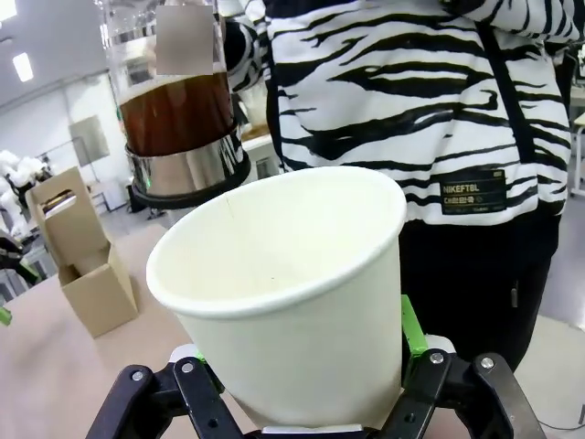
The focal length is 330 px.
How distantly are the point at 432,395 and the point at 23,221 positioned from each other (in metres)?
3.089

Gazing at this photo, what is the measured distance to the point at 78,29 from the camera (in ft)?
9.136

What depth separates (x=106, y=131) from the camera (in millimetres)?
5390

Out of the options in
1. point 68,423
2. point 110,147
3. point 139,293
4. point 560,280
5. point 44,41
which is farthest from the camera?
point 110,147

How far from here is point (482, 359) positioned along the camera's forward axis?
9.3 centimetres

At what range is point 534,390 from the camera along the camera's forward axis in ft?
2.820

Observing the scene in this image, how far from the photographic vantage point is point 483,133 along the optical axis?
0.227 m

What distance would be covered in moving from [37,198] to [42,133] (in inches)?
239.17

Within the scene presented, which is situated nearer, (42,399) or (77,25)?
(42,399)

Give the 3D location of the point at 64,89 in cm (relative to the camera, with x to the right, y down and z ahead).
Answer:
(-416.0, -250.9, 469.1)

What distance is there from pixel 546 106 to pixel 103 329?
1.888 feet

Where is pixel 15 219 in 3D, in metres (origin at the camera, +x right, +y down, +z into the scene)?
(-2.301, -0.058, 2.086)

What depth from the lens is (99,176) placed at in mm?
5410

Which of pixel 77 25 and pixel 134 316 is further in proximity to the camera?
pixel 77 25

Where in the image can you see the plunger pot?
(177, 119)

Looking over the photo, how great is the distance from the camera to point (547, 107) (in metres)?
0.206

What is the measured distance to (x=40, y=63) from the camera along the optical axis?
316.4cm

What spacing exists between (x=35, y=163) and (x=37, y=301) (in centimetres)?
166.1
